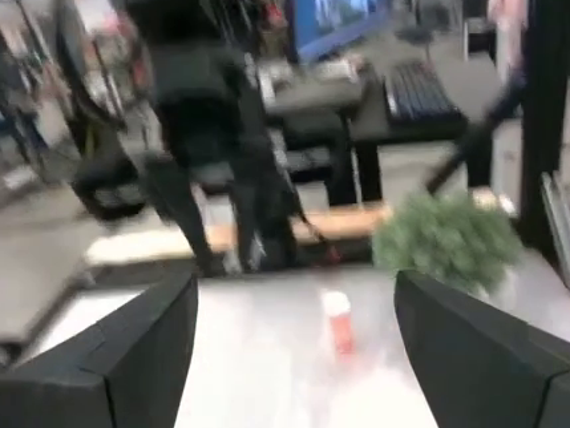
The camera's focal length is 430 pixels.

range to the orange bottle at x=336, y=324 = 48.6 centimeters
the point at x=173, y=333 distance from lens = 8.3 centimeters
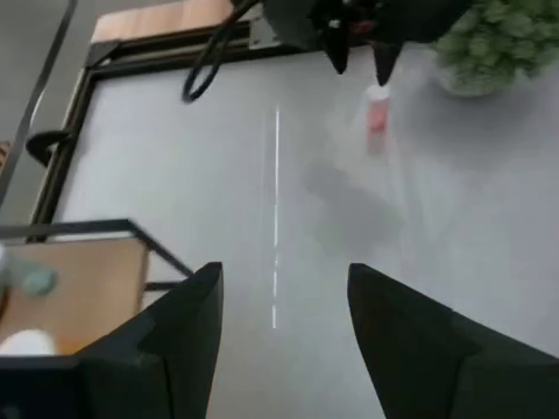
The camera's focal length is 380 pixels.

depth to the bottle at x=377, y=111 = 46.5 centimeters
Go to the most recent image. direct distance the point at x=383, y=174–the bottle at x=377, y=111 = 7.6 centimeters
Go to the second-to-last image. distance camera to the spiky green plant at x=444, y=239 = 44.9 centimeters
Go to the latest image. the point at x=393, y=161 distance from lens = 47.3 centimeters
